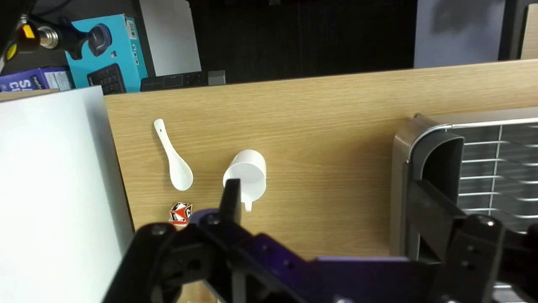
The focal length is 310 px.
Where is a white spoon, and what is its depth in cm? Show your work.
Location: (182, 178)
Edge pixels: (162, 120), (186, 189)
Span in the image = √((186 − 162)² + (189 − 120)²) = 73 px
Physical span ≈ 13.9 cm
Depth = focal length × physical span / span in the image = 310 × 13.9 / 73 = 59.0 cm
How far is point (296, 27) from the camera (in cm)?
126.7
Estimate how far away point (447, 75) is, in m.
0.53
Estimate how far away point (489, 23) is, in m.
0.79
